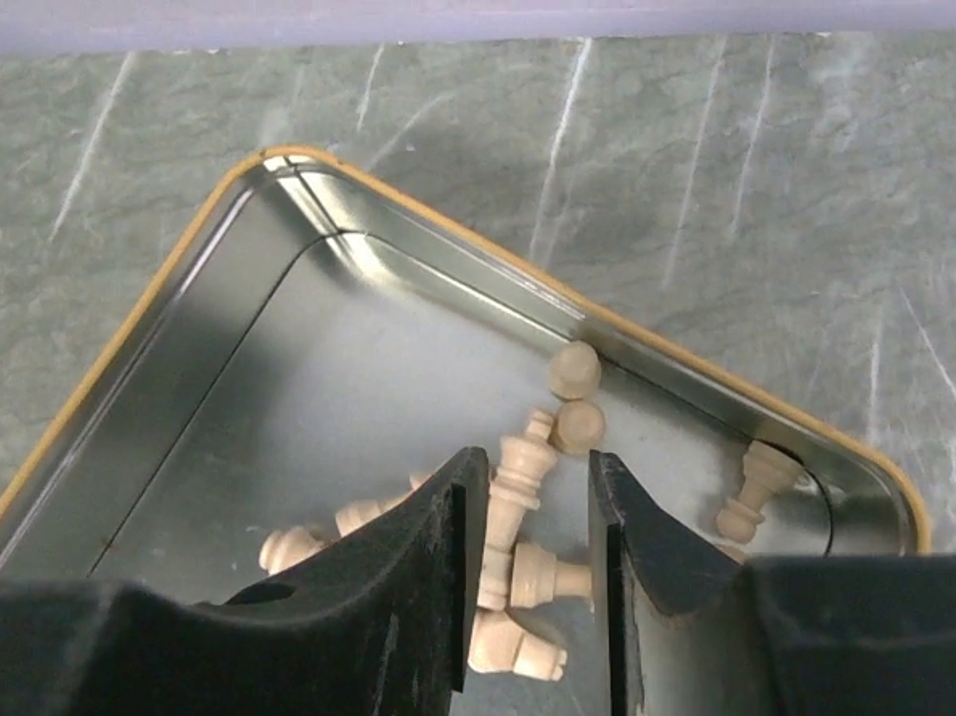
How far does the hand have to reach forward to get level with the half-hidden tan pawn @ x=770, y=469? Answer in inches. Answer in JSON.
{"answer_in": 0.9}

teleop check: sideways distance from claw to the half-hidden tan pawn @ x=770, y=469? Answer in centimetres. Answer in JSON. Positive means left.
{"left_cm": -6.2}

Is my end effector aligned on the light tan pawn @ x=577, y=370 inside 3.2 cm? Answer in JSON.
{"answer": true}

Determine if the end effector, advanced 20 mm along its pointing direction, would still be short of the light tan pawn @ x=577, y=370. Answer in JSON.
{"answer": true}

